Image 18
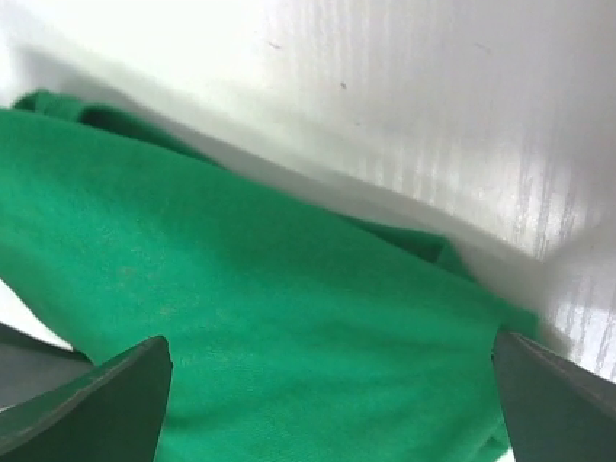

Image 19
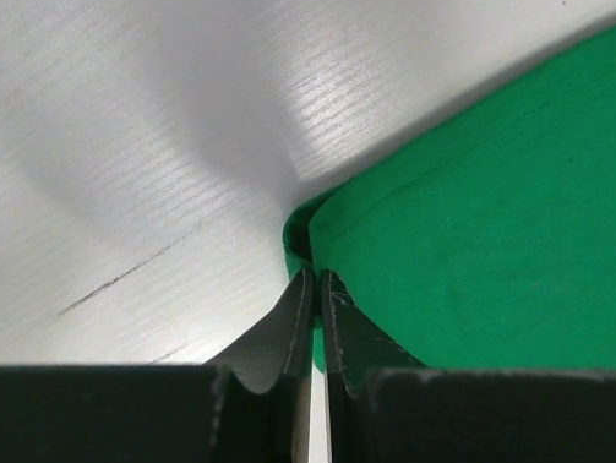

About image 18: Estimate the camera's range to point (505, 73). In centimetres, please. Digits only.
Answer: 15
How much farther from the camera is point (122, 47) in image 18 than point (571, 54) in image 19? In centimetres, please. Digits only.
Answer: 8
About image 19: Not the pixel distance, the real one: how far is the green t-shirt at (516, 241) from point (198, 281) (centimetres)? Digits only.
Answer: 12
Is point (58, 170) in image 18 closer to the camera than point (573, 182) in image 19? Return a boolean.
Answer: false
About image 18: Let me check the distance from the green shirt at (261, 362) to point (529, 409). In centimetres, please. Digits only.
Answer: 11
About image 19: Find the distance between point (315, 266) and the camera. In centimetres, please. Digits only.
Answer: 17
